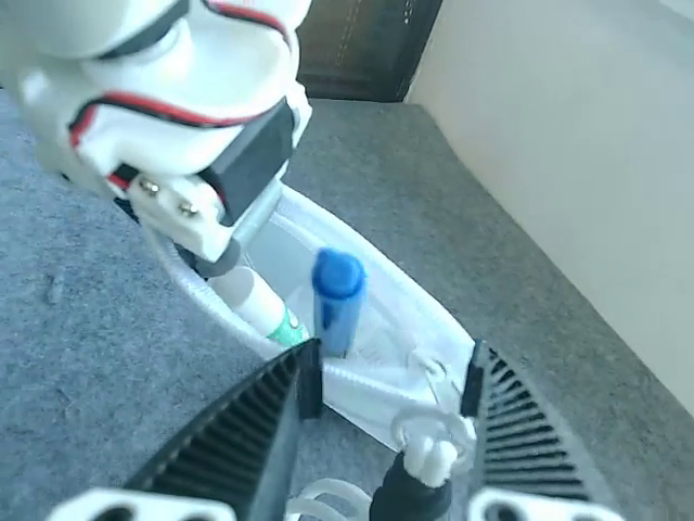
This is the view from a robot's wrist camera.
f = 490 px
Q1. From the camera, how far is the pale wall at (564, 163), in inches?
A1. 19.9

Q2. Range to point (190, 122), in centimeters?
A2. 11.6

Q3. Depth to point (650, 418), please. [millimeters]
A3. 402

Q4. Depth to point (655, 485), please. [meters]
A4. 0.358

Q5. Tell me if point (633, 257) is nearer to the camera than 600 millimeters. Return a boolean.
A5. true

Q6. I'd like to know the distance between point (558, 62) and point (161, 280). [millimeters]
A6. 433

